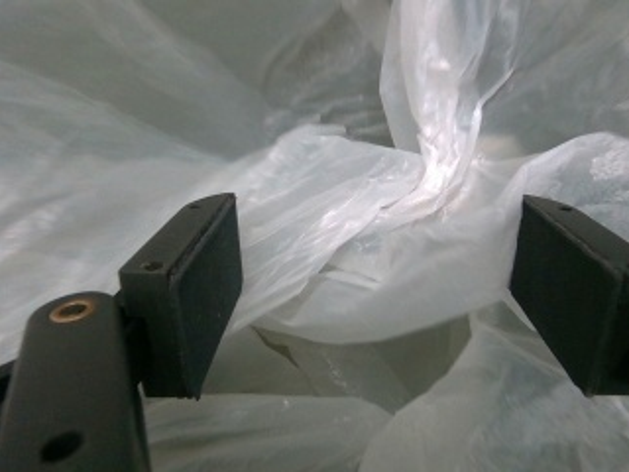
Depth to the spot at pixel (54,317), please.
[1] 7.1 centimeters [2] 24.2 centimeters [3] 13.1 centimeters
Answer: [1] 7.1 centimeters
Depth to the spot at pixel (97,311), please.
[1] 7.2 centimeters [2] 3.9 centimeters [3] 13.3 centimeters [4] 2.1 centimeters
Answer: [1] 7.2 centimeters
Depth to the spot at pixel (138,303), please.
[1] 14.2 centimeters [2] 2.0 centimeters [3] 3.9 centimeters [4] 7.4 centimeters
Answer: [4] 7.4 centimeters
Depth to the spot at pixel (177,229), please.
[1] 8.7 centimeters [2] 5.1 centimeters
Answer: [1] 8.7 centimeters
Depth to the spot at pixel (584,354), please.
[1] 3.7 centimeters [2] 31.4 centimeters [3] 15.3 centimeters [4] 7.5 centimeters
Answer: [4] 7.5 centimeters
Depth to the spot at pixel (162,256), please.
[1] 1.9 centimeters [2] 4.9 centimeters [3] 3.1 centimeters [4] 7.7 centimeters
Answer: [4] 7.7 centimeters
